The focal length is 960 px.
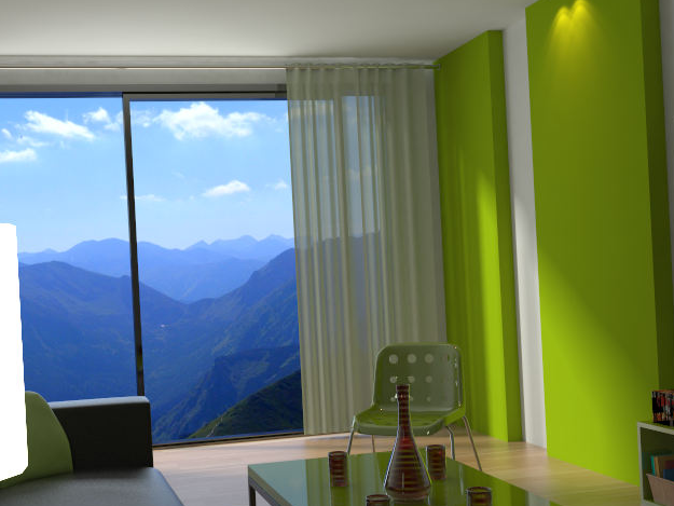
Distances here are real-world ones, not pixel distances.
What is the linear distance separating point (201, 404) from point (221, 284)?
162 centimetres

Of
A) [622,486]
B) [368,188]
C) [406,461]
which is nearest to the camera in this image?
[406,461]

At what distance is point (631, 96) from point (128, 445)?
291cm

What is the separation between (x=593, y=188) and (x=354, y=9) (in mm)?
1677

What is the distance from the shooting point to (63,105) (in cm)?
1227

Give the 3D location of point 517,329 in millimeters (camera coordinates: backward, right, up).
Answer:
(-6215, 1152, -493)

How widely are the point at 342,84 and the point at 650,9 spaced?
8.18 ft

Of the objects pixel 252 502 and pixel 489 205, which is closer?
pixel 252 502

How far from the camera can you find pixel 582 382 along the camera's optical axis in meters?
5.30

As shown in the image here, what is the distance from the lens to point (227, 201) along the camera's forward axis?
12.7 m

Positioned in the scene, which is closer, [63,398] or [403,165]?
[403,165]

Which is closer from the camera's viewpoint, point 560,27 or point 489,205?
point 560,27

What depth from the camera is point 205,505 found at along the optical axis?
4.75 meters

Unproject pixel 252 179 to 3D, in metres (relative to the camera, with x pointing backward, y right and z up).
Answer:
(-12.77, -1.13, 0.98)

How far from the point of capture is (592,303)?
17.0ft

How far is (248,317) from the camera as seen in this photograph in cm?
1273

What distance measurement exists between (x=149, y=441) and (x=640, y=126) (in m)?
2.75

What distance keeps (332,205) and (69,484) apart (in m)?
3.51

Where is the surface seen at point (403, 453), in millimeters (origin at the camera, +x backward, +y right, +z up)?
(-3233, 225, -678)

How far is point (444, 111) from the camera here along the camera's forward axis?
691cm

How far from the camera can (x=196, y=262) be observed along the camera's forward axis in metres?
12.7

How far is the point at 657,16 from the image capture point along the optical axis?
4.71 metres

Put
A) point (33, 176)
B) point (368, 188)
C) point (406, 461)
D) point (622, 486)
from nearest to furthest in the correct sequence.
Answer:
point (406, 461) → point (622, 486) → point (368, 188) → point (33, 176)
